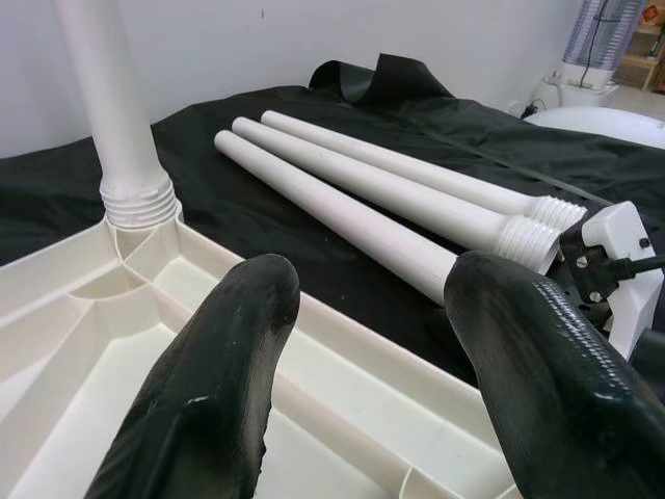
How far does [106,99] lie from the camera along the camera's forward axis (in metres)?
0.26

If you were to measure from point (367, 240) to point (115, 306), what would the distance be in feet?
0.64

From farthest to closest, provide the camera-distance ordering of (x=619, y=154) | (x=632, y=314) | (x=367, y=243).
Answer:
(x=619, y=154) → (x=367, y=243) → (x=632, y=314)

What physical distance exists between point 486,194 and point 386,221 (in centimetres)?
9.8

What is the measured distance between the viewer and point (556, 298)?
2.73 inches

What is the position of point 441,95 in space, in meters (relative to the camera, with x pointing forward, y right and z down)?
(0.657, 0.166, -0.242)

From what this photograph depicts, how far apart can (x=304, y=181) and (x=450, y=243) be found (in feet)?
0.50

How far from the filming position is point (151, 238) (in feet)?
0.98

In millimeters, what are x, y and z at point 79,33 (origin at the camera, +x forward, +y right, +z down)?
(237, -143, -122)

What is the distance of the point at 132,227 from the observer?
296 millimetres

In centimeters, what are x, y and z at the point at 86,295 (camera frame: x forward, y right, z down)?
(29.6, -17.4, 3.2)

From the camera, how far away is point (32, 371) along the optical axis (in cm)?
26.4

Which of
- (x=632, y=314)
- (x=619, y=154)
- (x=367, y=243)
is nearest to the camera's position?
(x=632, y=314)

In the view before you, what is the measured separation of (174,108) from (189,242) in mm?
309

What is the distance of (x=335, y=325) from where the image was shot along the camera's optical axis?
268mm

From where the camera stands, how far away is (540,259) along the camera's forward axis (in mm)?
317

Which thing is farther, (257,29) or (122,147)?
(257,29)

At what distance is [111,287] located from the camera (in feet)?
1.00

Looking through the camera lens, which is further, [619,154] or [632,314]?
[619,154]

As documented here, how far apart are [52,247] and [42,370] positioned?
0.268 ft

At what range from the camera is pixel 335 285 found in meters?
0.35

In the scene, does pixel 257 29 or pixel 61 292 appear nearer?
pixel 61 292

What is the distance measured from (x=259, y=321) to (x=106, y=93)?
247mm
